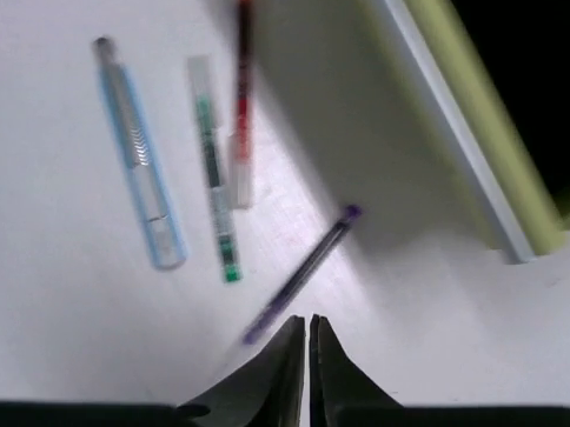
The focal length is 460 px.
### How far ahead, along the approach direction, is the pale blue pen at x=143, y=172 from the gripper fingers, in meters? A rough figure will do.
0.14 m along the approach axis.

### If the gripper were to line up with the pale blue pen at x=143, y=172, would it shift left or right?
That's left.

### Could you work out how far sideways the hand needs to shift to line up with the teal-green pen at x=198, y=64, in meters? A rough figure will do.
About 0.08 m to the left.

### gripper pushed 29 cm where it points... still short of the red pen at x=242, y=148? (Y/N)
N

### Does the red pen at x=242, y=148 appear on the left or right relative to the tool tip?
Left, that's it.

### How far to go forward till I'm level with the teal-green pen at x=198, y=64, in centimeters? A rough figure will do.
20 cm along the approach axis.

